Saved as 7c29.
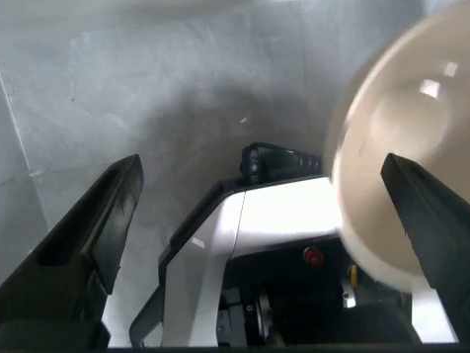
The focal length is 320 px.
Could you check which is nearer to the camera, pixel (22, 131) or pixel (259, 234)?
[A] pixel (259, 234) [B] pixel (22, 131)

A

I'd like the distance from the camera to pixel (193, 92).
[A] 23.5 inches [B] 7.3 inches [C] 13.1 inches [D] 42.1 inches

A

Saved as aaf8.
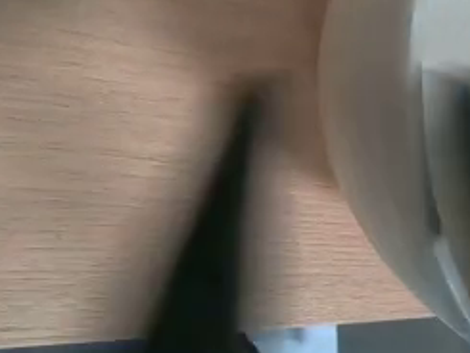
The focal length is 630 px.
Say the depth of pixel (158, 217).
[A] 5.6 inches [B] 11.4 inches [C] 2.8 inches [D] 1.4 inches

A

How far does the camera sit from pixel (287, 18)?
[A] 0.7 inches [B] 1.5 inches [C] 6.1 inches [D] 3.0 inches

C

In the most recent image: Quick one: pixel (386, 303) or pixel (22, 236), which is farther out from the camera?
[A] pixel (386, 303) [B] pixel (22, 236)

A

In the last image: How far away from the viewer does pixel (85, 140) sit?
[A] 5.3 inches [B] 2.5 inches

A

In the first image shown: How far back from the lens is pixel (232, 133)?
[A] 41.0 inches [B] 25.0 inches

B

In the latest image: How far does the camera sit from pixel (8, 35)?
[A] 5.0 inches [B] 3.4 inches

A

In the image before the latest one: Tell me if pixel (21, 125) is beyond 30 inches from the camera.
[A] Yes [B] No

B

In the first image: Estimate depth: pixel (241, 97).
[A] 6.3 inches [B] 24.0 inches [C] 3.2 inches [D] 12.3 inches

B

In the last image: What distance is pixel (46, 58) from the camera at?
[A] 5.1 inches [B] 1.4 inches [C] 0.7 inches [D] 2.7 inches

A

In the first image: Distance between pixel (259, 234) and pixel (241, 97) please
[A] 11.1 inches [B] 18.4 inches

A

